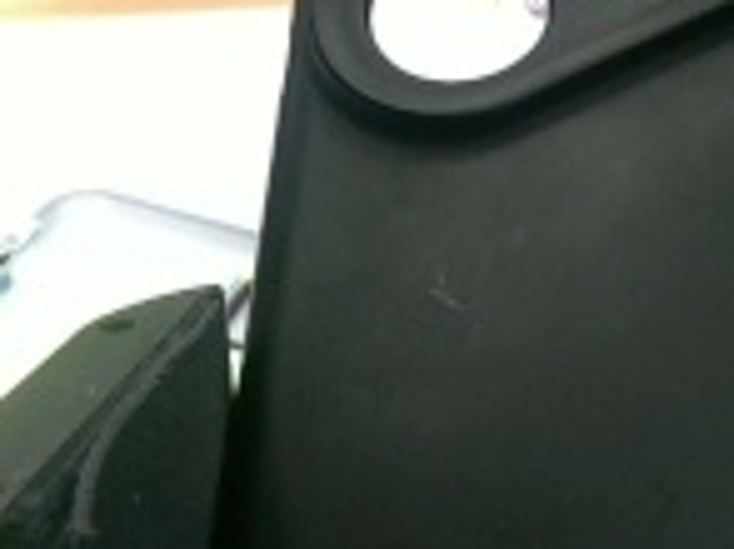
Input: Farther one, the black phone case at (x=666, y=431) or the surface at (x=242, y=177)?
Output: The surface at (x=242, y=177)
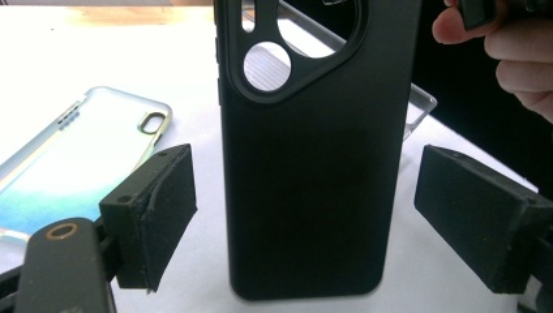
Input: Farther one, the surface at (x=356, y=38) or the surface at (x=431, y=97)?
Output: The surface at (x=431, y=97)
